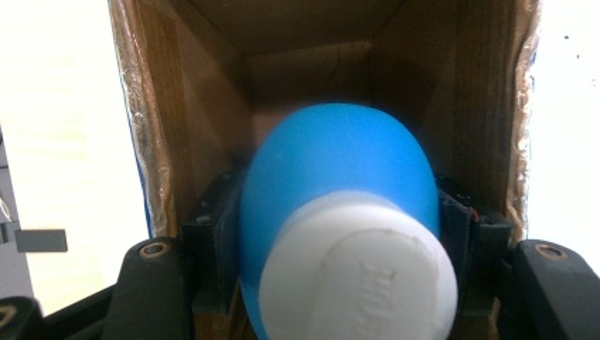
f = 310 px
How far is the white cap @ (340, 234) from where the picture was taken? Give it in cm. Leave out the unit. 5.6
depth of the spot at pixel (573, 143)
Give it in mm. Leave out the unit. 236
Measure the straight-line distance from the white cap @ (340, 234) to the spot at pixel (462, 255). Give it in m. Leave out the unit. 0.036
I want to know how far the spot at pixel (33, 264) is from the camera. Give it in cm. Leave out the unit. 28.1
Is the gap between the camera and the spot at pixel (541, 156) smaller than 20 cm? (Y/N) N.
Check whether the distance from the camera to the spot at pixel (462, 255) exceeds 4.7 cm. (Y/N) Y.
